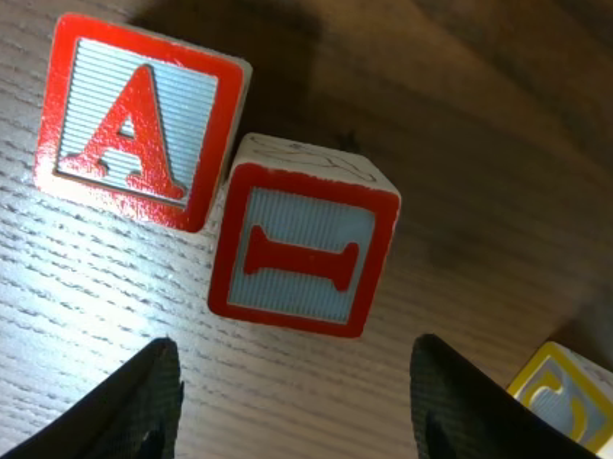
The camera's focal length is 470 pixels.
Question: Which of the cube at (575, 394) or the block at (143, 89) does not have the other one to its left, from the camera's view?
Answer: The block.

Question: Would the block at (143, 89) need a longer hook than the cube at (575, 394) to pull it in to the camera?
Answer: No.

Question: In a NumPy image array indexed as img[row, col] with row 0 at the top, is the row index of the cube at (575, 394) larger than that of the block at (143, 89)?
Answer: Yes.

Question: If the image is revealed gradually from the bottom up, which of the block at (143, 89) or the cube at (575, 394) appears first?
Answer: The cube.

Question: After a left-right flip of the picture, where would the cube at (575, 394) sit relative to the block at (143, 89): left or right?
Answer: Left.

